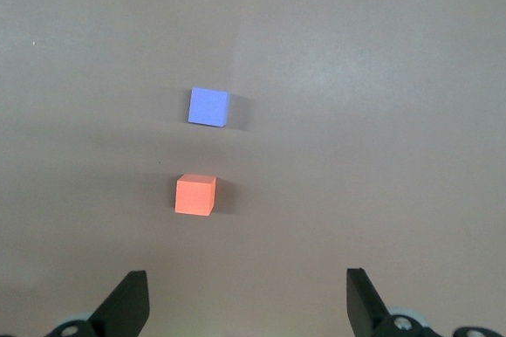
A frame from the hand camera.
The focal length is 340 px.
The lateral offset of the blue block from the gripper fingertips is 90 mm to the left.
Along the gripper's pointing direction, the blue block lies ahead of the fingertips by 430 mm.
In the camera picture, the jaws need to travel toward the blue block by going up.
